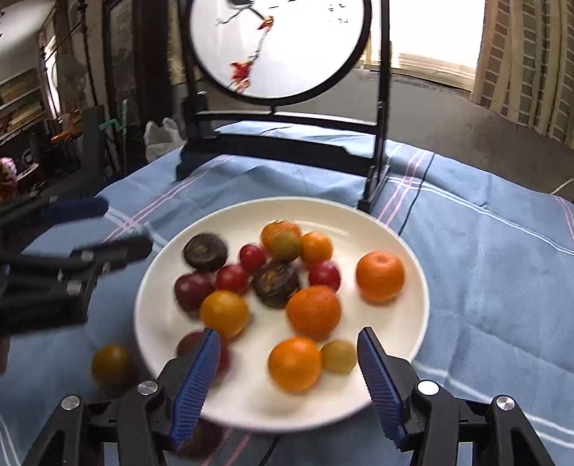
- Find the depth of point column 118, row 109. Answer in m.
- 1.48 m
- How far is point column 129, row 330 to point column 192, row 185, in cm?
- 28 cm
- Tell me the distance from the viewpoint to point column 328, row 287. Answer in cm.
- 23 cm
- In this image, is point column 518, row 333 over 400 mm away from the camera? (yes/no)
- no
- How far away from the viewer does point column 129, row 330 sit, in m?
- 0.23 m
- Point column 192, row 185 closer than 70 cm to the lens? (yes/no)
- yes
